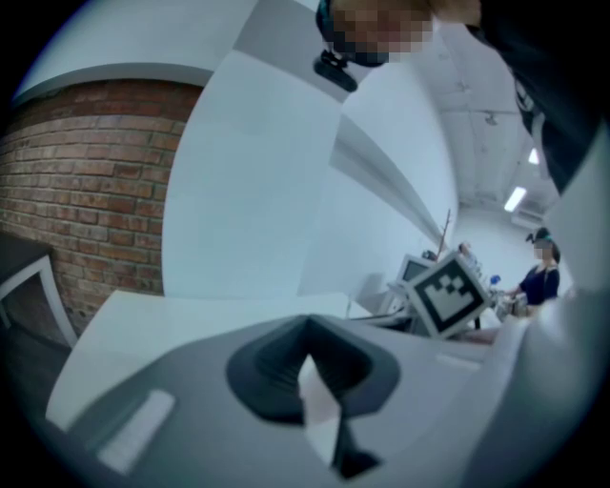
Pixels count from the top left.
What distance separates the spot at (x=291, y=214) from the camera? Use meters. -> 0.408m
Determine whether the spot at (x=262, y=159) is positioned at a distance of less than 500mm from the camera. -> yes
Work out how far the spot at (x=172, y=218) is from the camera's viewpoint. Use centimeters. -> 26.1cm
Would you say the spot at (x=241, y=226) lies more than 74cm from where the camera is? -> no
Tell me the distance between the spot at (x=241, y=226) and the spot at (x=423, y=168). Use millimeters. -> 1381mm
